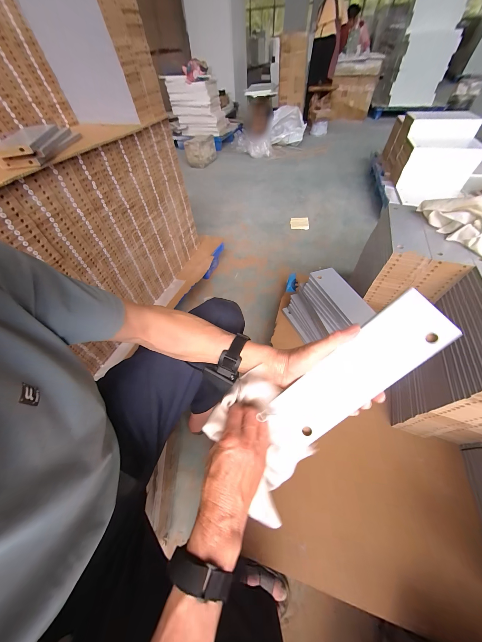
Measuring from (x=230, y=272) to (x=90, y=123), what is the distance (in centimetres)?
79.6

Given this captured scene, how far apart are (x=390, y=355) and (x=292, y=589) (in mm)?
667

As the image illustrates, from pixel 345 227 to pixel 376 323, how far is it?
4.526 feet

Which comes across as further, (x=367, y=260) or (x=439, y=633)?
(x=367, y=260)

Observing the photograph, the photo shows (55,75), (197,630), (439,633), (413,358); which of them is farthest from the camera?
(55,75)

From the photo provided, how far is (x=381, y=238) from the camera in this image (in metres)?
0.72

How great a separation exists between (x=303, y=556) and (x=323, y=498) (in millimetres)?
117

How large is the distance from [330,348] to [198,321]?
0.713 feet

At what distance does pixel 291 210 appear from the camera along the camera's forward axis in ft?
5.09

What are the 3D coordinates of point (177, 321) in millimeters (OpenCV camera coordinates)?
(-108, 1, 359)

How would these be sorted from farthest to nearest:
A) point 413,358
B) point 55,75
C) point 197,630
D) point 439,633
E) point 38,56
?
1. point 55,75
2. point 38,56
3. point 439,633
4. point 413,358
5. point 197,630

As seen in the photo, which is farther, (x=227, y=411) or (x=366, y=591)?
(x=366, y=591)

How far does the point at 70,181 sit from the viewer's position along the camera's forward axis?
527 mm

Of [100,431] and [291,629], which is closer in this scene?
[100,431]

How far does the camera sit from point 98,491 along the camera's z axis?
27.7 centimetres

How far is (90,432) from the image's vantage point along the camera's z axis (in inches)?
10.99

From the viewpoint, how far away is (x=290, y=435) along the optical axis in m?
0.32

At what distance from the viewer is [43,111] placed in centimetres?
62.9

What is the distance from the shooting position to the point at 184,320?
0.36 m

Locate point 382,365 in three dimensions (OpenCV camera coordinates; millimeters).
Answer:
(194, 61, 288)

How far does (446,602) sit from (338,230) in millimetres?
1544

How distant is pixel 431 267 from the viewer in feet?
1.61

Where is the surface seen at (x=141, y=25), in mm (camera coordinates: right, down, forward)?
(-268, -798, 566)
